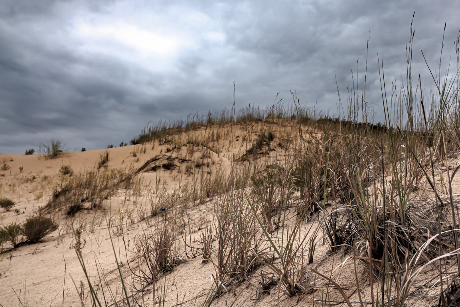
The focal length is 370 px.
**Looking at this photo, what's the depth of the desert plant at (157,253)? Round it.**
Approx. 2.8 m.

